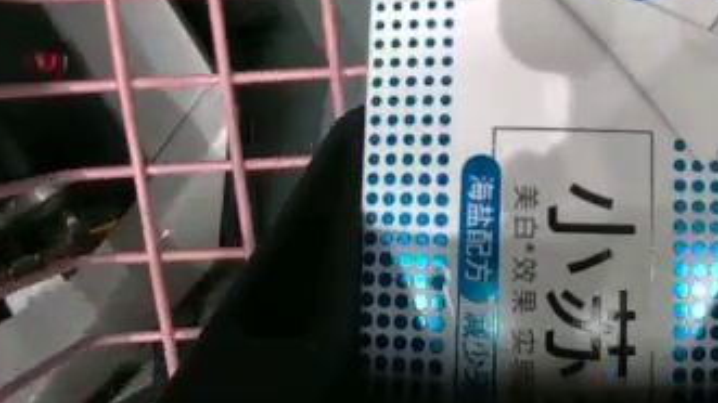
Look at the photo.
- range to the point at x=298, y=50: 80.3 cm.
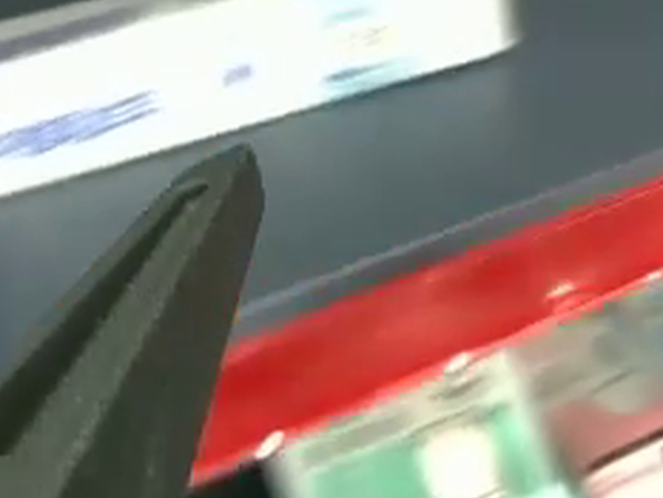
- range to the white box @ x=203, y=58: 39.1 cm.
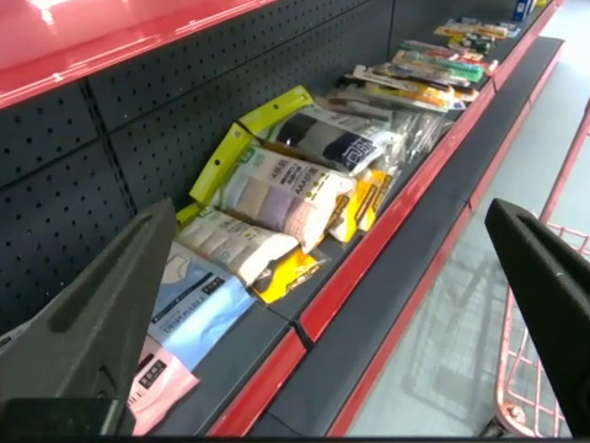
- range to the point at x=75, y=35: 15.1 cm.
